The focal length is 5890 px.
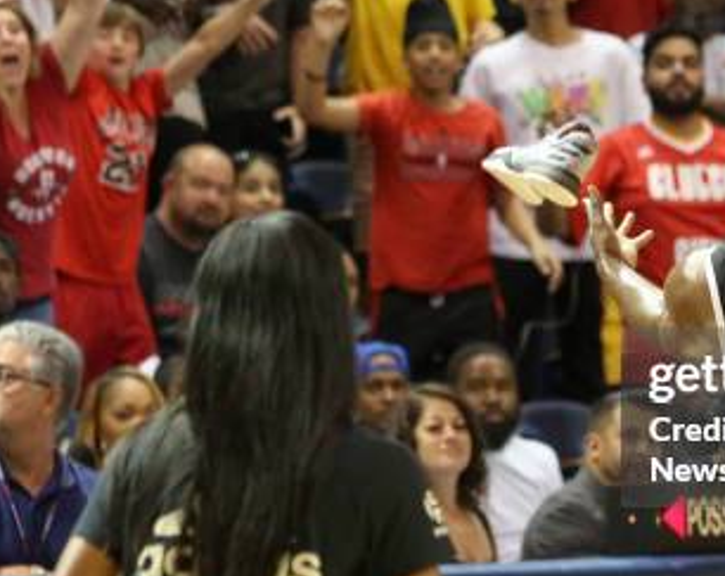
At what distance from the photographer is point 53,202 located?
20.9 metres

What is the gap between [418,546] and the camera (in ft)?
29.2

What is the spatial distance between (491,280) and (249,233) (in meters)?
14.0

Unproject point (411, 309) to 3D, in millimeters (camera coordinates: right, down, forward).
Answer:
(184, 81, 22331)

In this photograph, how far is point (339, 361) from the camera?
8739 millimetres

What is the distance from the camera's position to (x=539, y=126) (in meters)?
23.2

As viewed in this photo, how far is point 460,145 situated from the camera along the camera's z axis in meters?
22.5

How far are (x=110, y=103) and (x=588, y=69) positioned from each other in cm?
257

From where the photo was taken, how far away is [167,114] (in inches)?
899

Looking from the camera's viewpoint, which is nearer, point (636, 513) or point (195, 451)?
point (195, 451)

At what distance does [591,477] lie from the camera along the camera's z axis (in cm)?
1748

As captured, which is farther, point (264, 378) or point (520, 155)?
point (520, 155)

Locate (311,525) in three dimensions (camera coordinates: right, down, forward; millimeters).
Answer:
(-76, 352, 8758)

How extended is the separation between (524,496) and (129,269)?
204 centimetres

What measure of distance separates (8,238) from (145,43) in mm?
3136

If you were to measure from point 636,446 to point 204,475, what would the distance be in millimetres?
9007

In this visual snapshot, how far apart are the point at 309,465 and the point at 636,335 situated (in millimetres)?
11447

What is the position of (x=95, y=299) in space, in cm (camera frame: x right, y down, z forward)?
(-95, 4, 2106)

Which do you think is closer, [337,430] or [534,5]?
[337,430]

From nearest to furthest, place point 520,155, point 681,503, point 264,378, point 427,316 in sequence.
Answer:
point 264,378, point 520,155, point 681,503, point 427,316

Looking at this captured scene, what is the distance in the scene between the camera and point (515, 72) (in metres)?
23.4

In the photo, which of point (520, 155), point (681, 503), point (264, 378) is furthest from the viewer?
point (681, 503)

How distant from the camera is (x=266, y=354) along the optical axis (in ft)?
28.4
